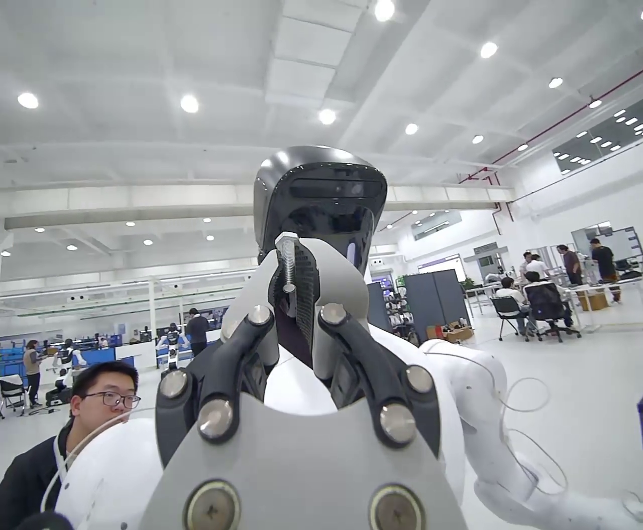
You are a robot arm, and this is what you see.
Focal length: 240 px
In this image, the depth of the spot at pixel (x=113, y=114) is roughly 321.0 centimetres.
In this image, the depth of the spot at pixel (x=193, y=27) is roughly 247.7 centimetres.
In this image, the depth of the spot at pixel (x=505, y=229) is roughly 580.4 centimetres.
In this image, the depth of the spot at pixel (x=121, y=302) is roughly 552.7 centimetres.
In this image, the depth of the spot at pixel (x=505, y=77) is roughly 347.8 centimetres.
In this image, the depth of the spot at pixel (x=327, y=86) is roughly 336.3 centimetres.
